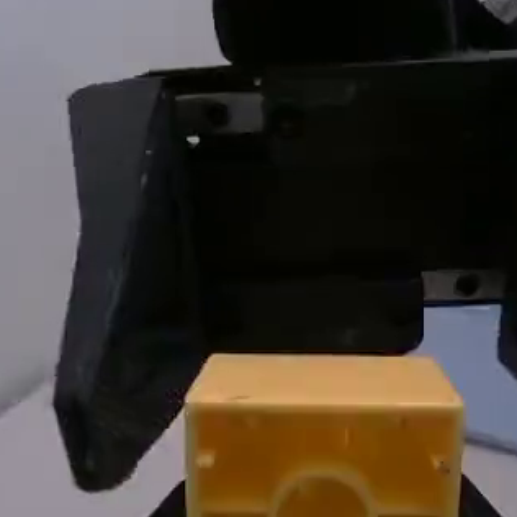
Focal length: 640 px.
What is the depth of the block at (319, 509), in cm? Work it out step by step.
True size ≈ 3.2 cm
Endpoints: (187, 509), (458, 509)
Size in pixels = 458 - 187 = 271 px
Distance = focal length * true size / size in pixels = 640 * 3.2 / 271 = 7.6 cm
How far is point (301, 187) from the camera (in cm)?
14.3
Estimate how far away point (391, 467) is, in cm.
7.5
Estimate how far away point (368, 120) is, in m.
0.136
